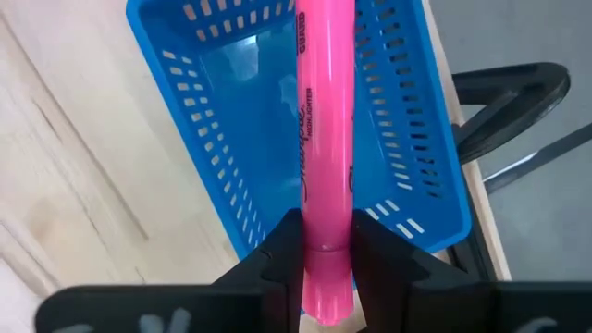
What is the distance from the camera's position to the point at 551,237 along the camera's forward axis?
54.83 inches

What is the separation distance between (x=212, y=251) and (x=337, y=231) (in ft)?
0.405

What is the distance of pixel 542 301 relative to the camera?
0.115 feet

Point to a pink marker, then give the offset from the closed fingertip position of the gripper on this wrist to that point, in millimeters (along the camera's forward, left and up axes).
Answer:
(326, 158), offset (-19, 2, 21)

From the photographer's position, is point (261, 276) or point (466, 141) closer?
point (261, 276)

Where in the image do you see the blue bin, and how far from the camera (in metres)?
(406,129), 0.167 metres

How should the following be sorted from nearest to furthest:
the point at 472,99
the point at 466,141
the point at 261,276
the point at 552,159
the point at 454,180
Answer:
the point at 261,276 → the point at 454,180 → the point at 466,141 → the point at 472,99 → the point at 552,159

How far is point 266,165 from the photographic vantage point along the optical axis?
185 mm

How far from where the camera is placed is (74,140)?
0.164m

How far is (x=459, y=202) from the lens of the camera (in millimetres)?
152

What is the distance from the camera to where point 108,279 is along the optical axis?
0.183 meters

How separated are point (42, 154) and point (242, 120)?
0.363ft

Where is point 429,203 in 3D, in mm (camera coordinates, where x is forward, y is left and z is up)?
(172, -76, -20)

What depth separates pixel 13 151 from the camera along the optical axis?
0.160m

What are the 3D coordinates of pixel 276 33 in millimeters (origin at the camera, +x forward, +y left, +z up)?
(171, 12, 77)

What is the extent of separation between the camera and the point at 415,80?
0.144 metres

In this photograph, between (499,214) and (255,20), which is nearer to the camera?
(255,20)

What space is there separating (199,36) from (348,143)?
10.7cm
